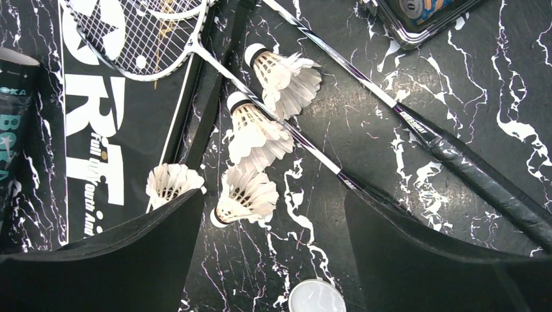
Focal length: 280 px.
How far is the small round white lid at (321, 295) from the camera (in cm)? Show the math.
True span ≈ 6.0 cm
Edges: (289, 295), (341, 295)
Span in pixels = 341 − 289 = 52 px
Depth = focal length × true span ÷ span in pixels = 280 × 6.0 ÷ 52 = 32.3 cm
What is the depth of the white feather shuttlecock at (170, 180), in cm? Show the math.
True span ≈ 5.9 cm
Edges: (146, 192), (193, 170)
Span in pixels = √((193 − 146)² + (192 − 170)²) = 52 px
Depth = focal length × true span ÷ span in pixels = 280 × 5.9 ÷ 52 = 31.8 cm
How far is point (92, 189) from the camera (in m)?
0.391
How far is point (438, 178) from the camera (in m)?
0.272
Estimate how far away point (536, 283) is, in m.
0.044
